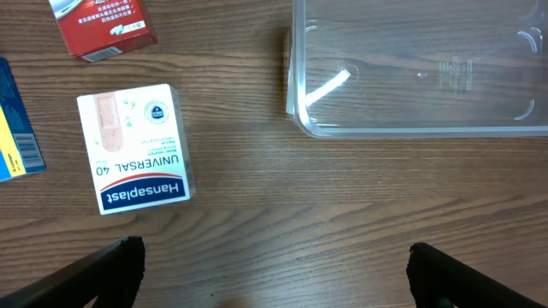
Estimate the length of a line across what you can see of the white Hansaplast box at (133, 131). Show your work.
Actual span ≈ 10.5 cm
Edge pixels: (126, 90), (147, 206)
Apparent span = √((147 - 126)² + (206 - 90)²) = 118 px
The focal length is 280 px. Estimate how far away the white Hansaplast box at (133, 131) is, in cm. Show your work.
Depth = focal length · actual span / apparent span = 280 · 10.5 / 118 = 24.9 cm
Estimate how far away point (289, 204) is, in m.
0.301
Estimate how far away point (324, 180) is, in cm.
30.3
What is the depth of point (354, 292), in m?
0.316
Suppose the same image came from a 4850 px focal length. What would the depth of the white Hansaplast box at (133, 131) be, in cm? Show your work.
Depth = focal length · actual span / apparent span = 4850 · 10.5 / 118 = 431.6 cm
